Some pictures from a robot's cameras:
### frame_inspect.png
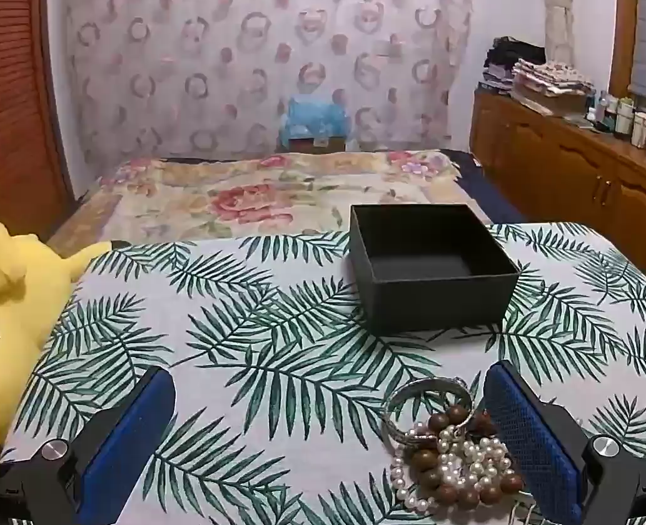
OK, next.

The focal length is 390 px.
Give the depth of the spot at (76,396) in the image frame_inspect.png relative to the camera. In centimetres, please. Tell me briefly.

Close to 24.7 cm.

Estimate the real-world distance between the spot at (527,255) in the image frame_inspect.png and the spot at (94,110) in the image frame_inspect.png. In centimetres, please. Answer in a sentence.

I'd say 228.0 cm.

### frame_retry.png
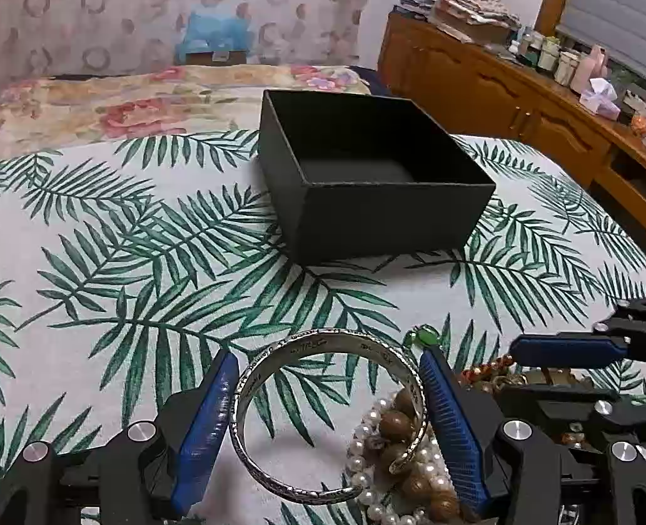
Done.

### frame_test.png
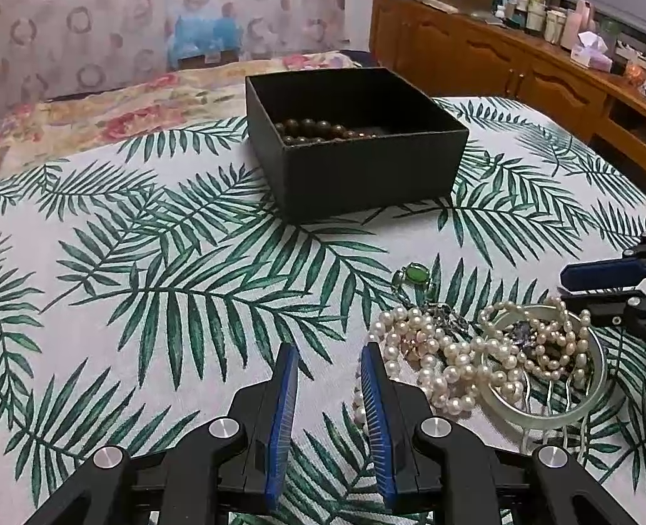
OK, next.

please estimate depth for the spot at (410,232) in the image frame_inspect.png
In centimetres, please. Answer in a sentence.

I'd say 40.1 cm.

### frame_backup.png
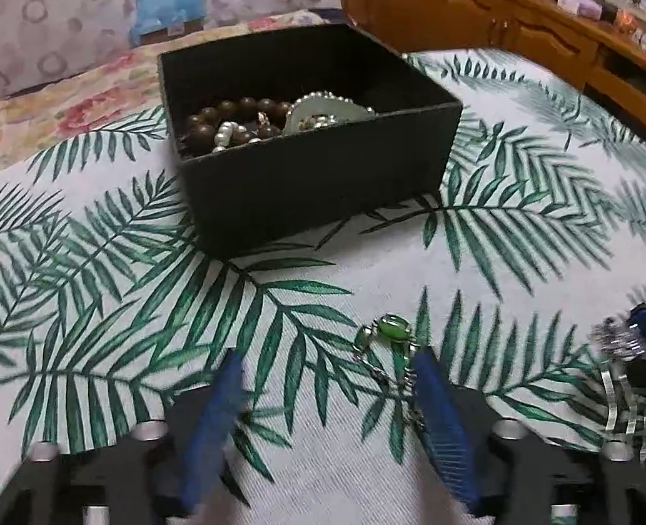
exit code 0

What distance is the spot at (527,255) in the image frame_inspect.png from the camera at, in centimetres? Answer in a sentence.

The camera is 41.6 cm from the spot at (527,255) in the image frame_inspect.png.

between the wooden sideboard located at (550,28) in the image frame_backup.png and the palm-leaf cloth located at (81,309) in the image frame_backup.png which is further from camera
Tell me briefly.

Farther: the wooden sideboard

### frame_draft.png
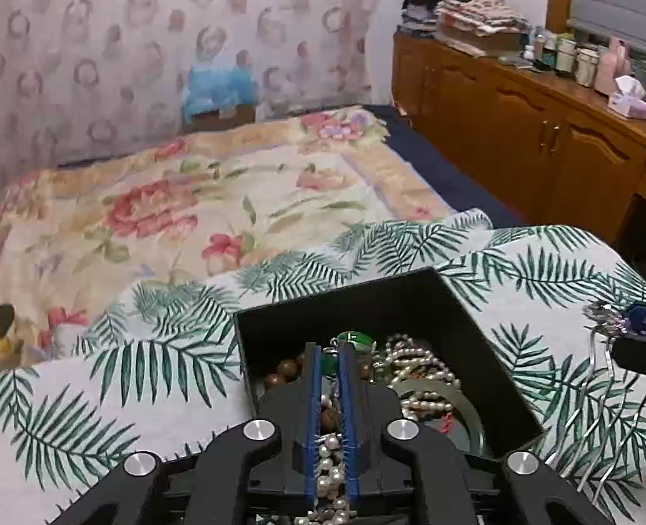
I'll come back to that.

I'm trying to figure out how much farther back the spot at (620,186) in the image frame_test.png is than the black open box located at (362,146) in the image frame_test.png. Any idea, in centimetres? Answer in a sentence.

That's about 10.7 cm.

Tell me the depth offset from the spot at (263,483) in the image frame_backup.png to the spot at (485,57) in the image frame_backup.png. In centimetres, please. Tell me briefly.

by 23.0 cm

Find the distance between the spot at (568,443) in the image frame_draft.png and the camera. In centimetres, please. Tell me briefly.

About 19.4 cm.

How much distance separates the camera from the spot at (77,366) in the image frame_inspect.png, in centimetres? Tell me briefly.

Estimated at 27.1 cm.

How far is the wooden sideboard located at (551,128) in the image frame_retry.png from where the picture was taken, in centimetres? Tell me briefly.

Looks like 116.6 cm.

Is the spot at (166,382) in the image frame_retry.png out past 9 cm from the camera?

Yes.

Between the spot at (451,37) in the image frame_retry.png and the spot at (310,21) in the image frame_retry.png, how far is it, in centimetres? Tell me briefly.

Around 76.3 cm, point to point.

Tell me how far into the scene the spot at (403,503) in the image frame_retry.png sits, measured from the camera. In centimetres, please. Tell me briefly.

Maybe 13.7 cm.

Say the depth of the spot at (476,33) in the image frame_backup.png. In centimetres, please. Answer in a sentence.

It's 121.0 cm away.

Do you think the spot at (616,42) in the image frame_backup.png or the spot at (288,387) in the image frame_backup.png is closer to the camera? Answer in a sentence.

The spot at (288,387) in the image frame_backup.png is closer.

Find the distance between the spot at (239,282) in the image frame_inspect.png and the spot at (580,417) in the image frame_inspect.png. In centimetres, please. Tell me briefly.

Just about 33.2 cm.

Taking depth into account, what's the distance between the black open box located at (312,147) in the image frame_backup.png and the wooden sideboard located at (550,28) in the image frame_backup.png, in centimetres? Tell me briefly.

Around 130.0 cm, point to point.

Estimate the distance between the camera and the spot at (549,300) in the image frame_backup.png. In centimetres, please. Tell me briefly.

Around 16.1 cm.

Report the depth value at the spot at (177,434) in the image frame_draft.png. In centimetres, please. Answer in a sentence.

The depth is 21.0 cm.

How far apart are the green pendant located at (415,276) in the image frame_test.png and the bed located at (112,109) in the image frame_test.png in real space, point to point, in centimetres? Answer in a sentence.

That's roughly 122.1 cm.

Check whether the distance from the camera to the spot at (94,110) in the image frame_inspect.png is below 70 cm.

No.

